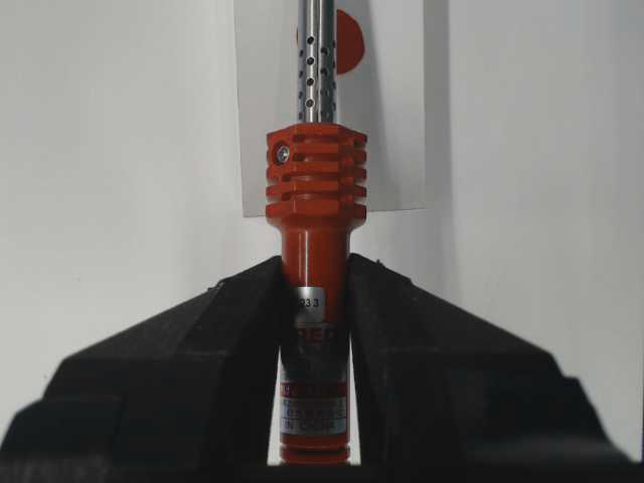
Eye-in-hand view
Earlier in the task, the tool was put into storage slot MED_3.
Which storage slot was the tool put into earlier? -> The tool was put into storage slot MED_3.
Does the camera see the spot at (580, 90) at a greater distance than the soldering iron seen at (315, 191)? -> yes
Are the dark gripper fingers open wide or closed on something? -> They are closed on something.
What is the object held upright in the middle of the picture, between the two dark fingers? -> It is a soldering iron with a red handle.
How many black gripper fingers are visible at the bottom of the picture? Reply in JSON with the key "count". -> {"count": 2}
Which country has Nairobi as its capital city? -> Nairobi is the capital of Kenya.
